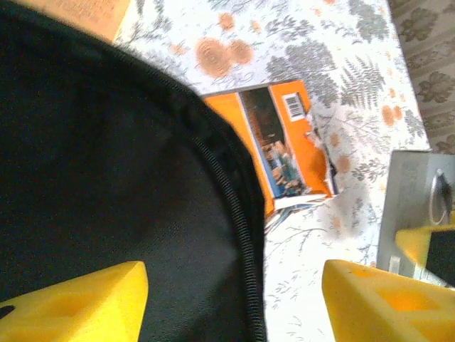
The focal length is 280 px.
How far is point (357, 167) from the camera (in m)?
0.430
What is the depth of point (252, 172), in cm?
17.7
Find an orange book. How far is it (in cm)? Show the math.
Pixel: (269, 115)
Edge pixels: (253, 88), (294, 206)
Span in pixels = √((294 − 253)² + (206 − 88)²) = 125 px
Actual span ≈ 14.6 cm
Depth = focal length × actual span / span in pixels = 280 × 14.6 / 125 = 32.7 cm
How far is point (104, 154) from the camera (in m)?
0.162
